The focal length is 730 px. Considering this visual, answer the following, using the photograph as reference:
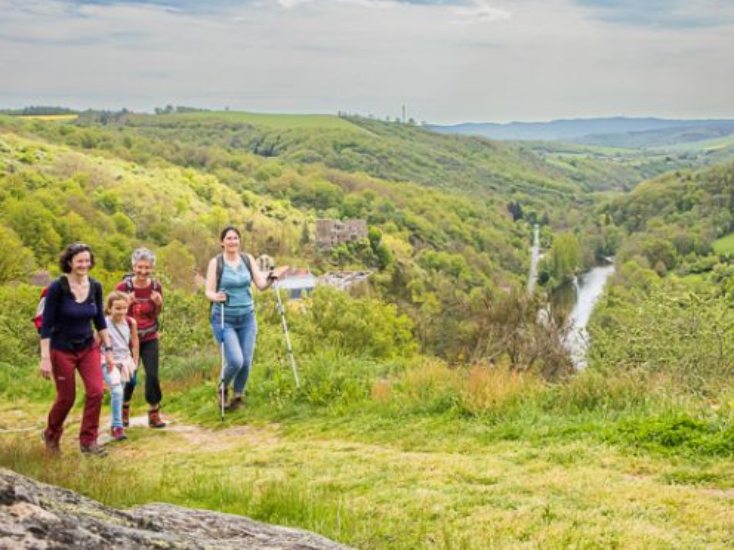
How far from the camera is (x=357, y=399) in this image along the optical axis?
33.8ft

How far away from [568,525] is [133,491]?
127 inches

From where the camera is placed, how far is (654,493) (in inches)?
238

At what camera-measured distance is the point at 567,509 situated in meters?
5.69

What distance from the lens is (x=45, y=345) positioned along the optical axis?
7720 mm

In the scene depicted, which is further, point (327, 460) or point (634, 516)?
point (327, 460)

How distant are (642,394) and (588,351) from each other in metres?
13.3

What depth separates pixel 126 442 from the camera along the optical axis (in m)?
9.83

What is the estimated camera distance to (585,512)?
560 centimetres

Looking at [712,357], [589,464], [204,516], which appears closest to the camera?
[204,516]

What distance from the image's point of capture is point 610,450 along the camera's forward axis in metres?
7.27

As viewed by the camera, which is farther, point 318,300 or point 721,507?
point 318,300

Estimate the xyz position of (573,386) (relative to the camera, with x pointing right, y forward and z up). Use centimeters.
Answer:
(257, 900, -139)

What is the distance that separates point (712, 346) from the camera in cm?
2274

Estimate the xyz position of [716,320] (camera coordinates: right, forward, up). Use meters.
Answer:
(11.48, 23.40, -1.49)

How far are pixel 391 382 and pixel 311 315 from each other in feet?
64.4

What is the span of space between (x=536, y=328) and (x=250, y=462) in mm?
9987

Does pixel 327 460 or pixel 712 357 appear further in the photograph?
pixel 712 357

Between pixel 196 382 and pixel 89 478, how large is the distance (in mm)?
7019

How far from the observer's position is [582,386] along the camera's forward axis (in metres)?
8.98

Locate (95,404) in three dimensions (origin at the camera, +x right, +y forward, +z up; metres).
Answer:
(-2.99, 8.36, -1.43)

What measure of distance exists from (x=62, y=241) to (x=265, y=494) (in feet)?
227

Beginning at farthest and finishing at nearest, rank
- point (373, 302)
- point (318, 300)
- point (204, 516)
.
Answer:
point (373, 302) > point (318, 300) > point (204, 516)
